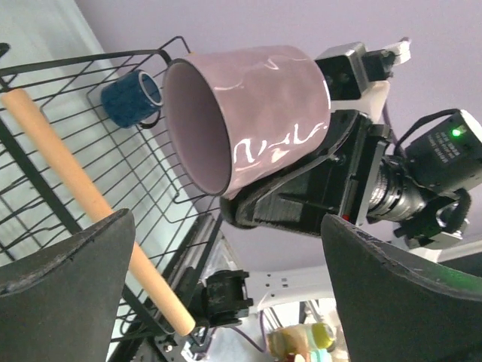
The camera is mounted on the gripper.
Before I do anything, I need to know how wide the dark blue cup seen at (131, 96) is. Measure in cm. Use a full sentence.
For the dark blue cup seen at (131, 96), the width is 10.9 centimetres.
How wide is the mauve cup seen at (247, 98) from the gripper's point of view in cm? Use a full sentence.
Edge to edge, the mauve cup seen at (247, 98) spans 10.5 centimetres.
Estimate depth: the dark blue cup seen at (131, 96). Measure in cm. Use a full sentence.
Relative to the camera, the dark blue cup seen at (131, 96) sits at a depth of 58.6 centimetres.
